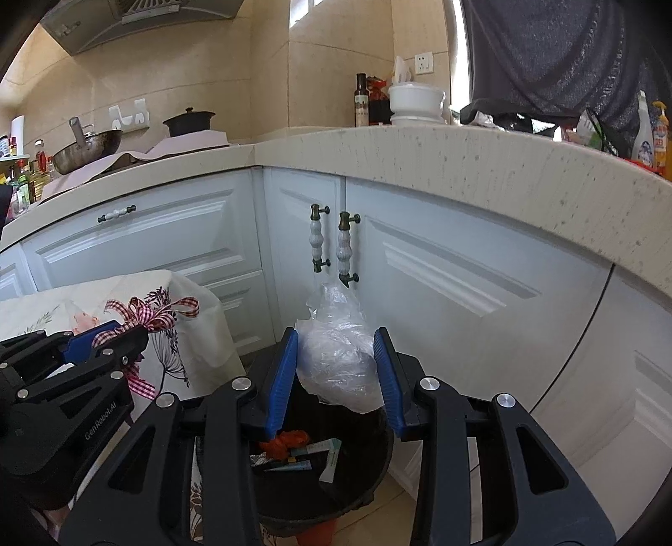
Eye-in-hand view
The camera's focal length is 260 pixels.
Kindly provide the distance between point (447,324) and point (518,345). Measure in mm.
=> 88 millimeters.
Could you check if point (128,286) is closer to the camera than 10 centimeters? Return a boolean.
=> False
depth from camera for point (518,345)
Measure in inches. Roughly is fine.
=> 7 inches.
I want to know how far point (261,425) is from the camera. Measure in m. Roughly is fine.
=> 0.06 meters.
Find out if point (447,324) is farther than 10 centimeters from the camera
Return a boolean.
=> True
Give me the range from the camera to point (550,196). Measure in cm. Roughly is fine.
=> 11 centimeters.
